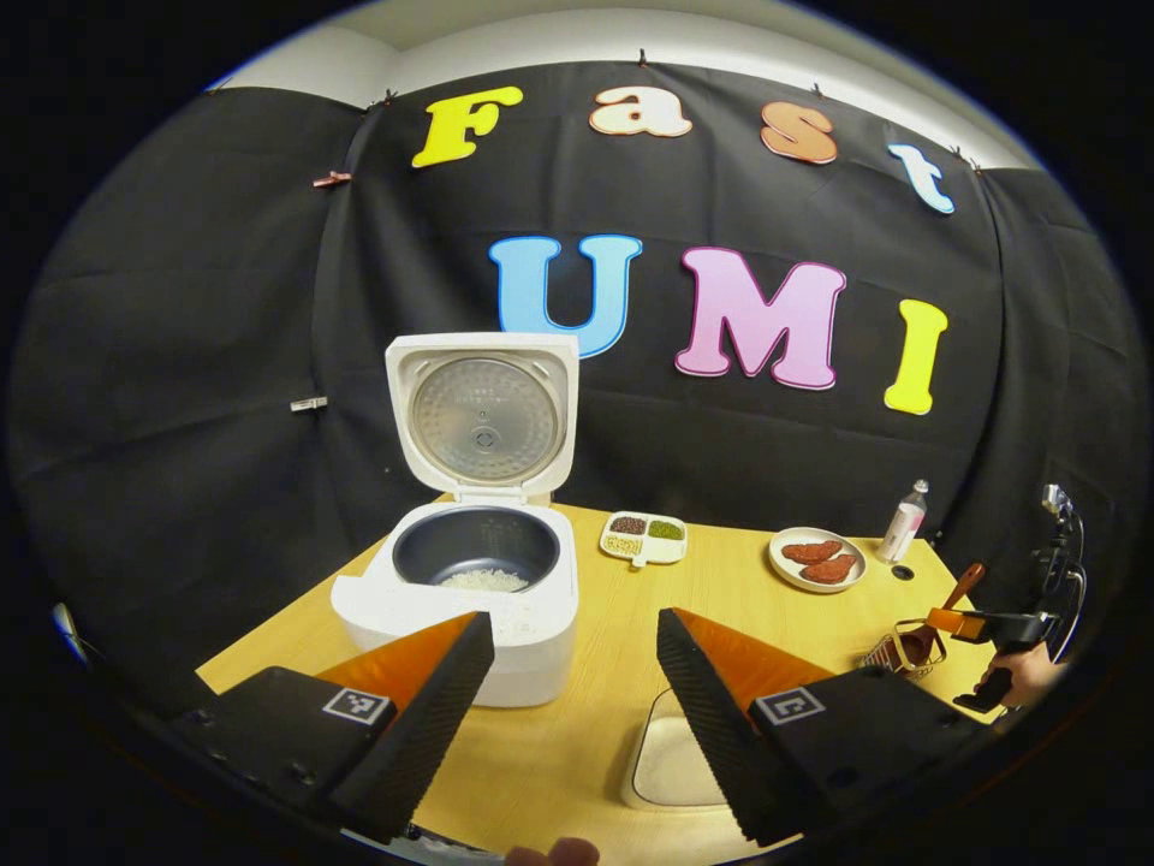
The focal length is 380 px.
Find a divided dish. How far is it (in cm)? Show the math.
Position in the image: (643, 537)
Edges: (599, 536), (687, 546)
Size in the image = √((687 − 599)² + (546 − 536)²) = 89 px
True size ≈ 16.5 cm
Distance from the camera = focal length × true size / size in the image = 380 × 16.5 / 89 = 70.4 cm
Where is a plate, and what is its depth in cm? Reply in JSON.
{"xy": [818, 561], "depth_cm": 56.8}
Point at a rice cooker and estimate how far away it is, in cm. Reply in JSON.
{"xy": [471, 601], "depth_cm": 29.6}
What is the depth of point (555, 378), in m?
0.446
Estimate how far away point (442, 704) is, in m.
0.083
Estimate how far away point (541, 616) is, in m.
0.284
